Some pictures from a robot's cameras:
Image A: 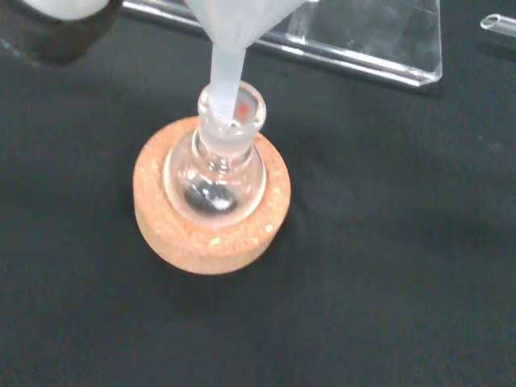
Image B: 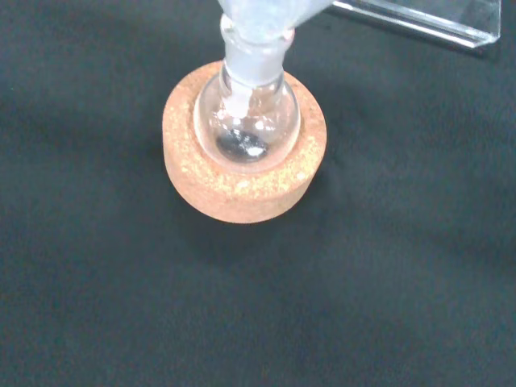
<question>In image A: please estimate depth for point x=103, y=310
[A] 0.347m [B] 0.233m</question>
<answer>[B] 0.233m</answer>
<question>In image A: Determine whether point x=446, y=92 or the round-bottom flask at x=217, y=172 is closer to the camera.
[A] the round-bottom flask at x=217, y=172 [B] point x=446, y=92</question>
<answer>[A] the round-bottom flask at x=217, y=172</answer>
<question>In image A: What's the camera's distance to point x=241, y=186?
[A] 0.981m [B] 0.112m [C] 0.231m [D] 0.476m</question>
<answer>[C] 0.231m</answer>
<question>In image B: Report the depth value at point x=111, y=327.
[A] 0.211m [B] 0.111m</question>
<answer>[A] 0.211m</answer>
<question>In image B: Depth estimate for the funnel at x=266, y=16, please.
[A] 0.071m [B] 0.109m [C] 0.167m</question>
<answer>[C] 0.167m</answer>
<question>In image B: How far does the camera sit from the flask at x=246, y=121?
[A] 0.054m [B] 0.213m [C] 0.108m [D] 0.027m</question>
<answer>[B] 0.213m</answer>
